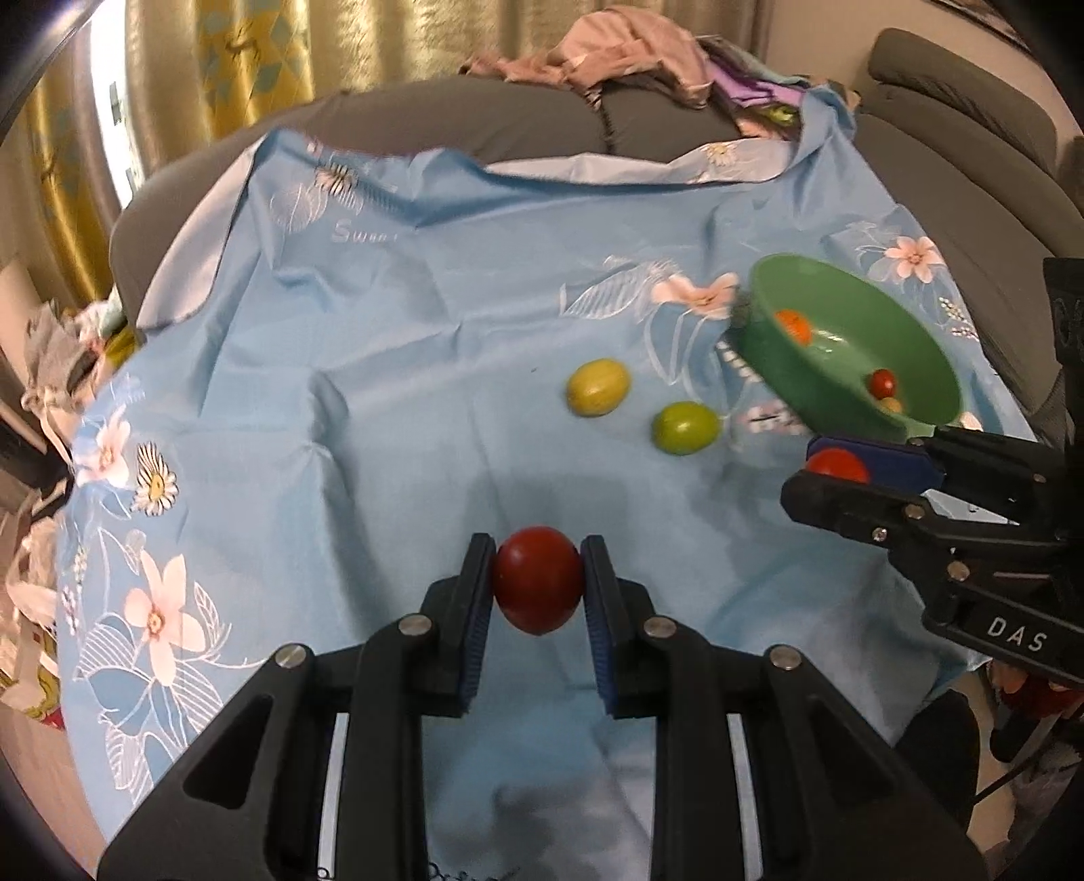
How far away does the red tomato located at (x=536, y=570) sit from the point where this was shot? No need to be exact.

about 11 centimetres

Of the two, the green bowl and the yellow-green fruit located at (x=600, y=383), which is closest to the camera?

the yellow-green fruit

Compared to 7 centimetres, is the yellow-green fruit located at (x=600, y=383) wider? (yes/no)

no

